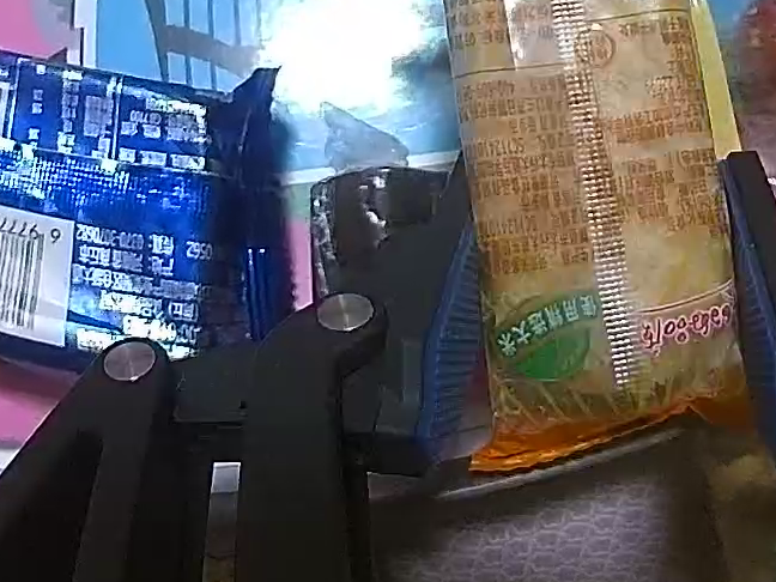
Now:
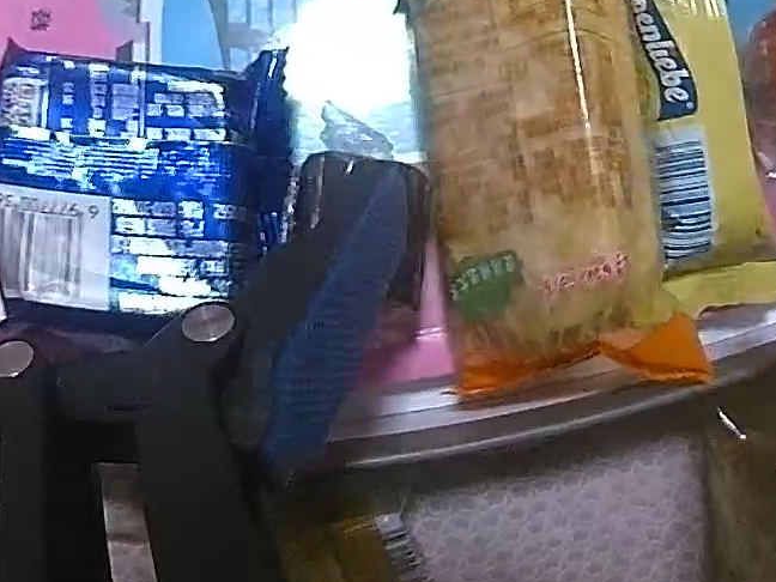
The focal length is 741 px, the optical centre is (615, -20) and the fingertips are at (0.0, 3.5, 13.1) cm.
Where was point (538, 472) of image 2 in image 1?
[516, 512]
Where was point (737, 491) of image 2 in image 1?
[733, 529]
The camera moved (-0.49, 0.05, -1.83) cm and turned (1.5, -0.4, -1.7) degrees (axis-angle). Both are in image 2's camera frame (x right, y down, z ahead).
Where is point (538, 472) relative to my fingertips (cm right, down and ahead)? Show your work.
Same point in image 1: (516, 512)
Lens distortion: too large to triangulate
Estimated depth ≈ 12.9 cm
Right of the camera ≈ -1.6 cm
Down from the camera ≈ 10.2 cm
Offset = (right, down, depth) - fingertips = (-1.6, 10.2, 12.9) - (0.0, 3.5, 13.1) = (-1.6, 6.7, -0.2) cm
Would closing now pinch that exact spot? no
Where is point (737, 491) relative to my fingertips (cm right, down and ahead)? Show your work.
Same point in image 1: (733, 529)
Lens distortion: too large to triangulate
Estimated depth ≈ 12.8 cm
Right of the camera ≈ 2.6 cm
Down from the camera ≈ 10.8 cm
Offset = (right, down, depth) - fingertips = (2.6, 10.8, 12.8) - (0.0, 3.5, 13.1) = (2.6, 7.3, -0.3) cm
Would closing now pinch that exact spot? no
